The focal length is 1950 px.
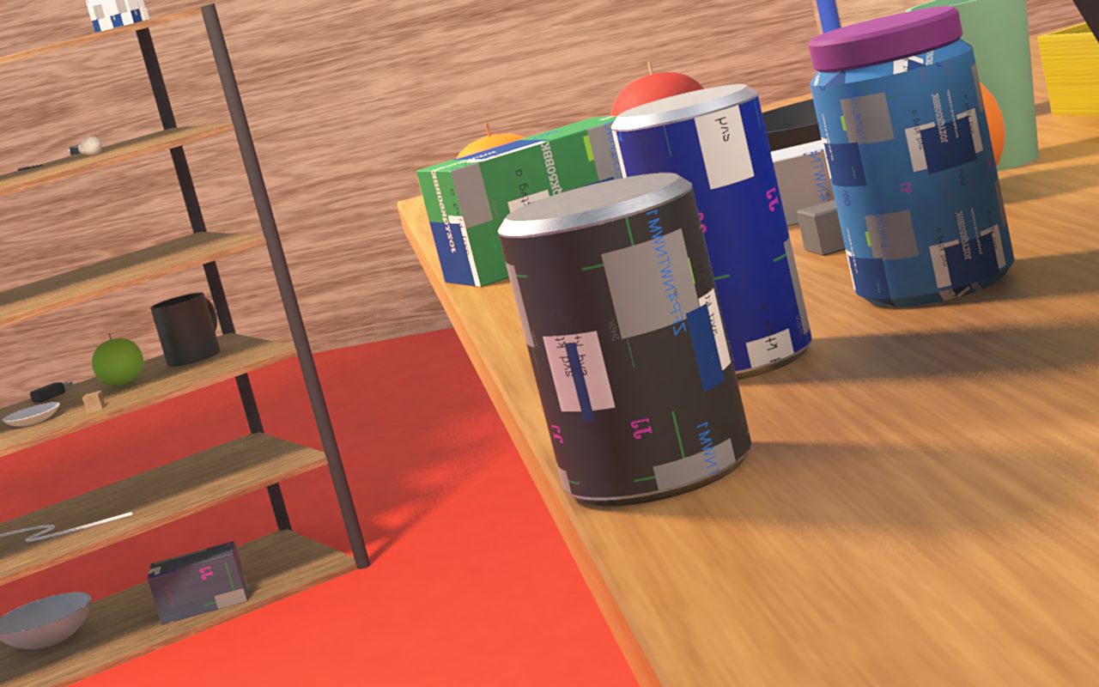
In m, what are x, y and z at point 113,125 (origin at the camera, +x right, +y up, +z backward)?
(-1.006, 0.503, -4.495)

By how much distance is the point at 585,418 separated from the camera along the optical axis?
0.708 m

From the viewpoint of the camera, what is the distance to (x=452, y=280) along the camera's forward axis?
1.281 metres

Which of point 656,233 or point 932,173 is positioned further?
point 932,173

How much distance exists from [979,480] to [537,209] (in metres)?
0.191

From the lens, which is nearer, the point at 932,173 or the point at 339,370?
the point at 932,173

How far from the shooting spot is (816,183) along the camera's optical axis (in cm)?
118.0

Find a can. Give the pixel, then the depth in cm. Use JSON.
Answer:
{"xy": [627, 339], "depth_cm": 69.5}

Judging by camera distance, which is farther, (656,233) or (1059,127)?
(1059,127)

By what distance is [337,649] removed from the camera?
2.483 metres

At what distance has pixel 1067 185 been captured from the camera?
110.0 cm

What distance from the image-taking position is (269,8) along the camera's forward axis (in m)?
4.318

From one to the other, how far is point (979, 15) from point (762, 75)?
2.934 meters

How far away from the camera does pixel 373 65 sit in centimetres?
429.0

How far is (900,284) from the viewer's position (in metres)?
0.902

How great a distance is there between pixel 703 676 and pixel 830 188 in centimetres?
67.5

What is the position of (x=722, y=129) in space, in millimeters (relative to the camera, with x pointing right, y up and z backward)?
(74, 91, -829)

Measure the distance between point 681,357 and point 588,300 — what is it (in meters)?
0.040
